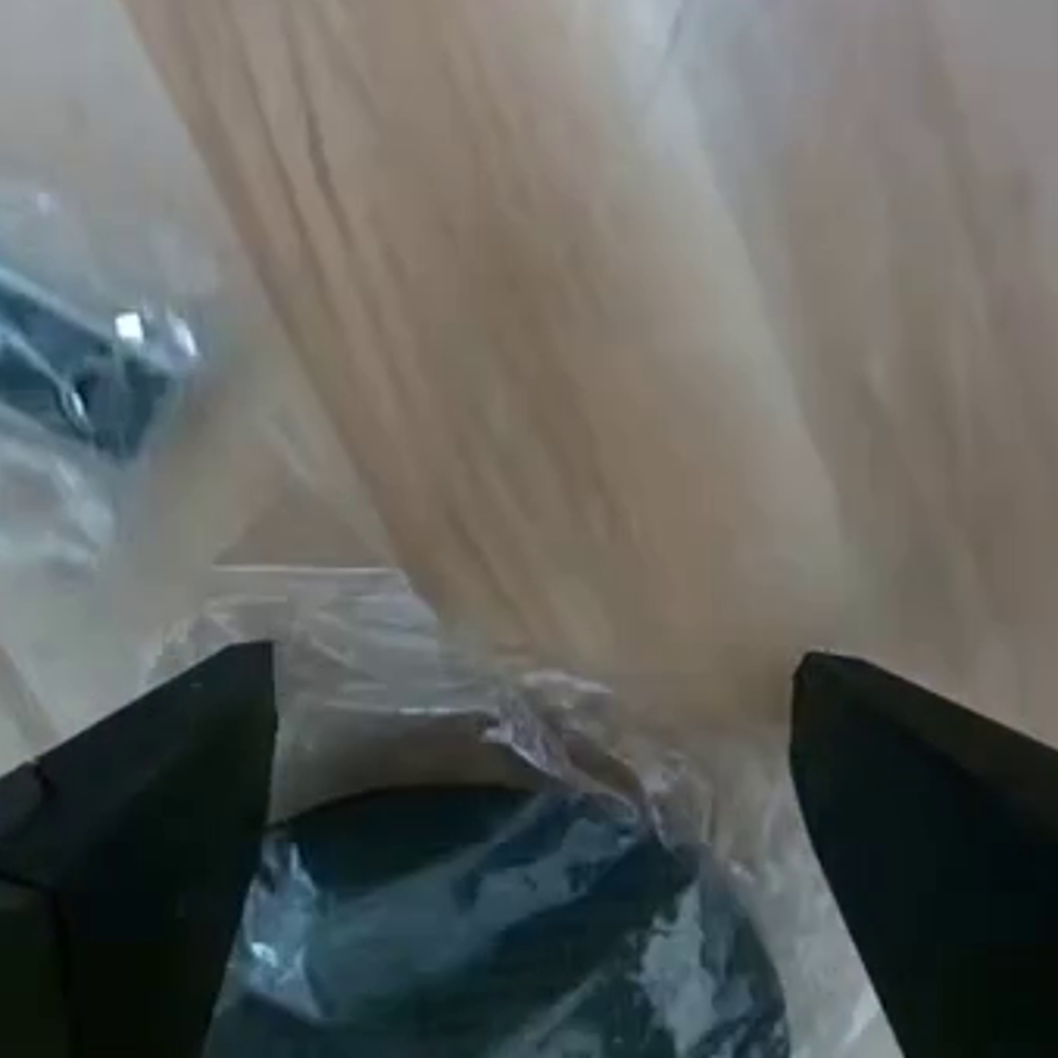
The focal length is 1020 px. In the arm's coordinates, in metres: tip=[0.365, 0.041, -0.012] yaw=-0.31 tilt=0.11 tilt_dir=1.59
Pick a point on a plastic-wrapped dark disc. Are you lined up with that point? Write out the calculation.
Plastic-wrapped dark disc: at (482, 925)
Spot straight below the gripper: (536, 683)
Offset right in the image ≈ -0.006 m
Offset up in the image ≈ -0.025 m
Image right, in the arm's axes = (cos(yaw), sin(yaw)) = (cos(-0.31), sin(-0.31)) = (0.952, -0.305)
Image up, in the arm's axes = (-sin(yaw), cos(yaw)) = (0.305, 0.952)
Move = offset right · image right + offset up · image up = -0.006 · (0.952, -0.305) + (-0.025) · (0.305, 0.952) = (-0.013, -0.022) m
Goal = tip + move = (0.365, 0.041) + (-0.013, -0.022) = (0.352, 0.019) m
Distance to move = √((-0.013)² + (-0.022)²) = 0.026 m
Lined up (within 0.02 m)? 0.026 ≥ 0.02, so no
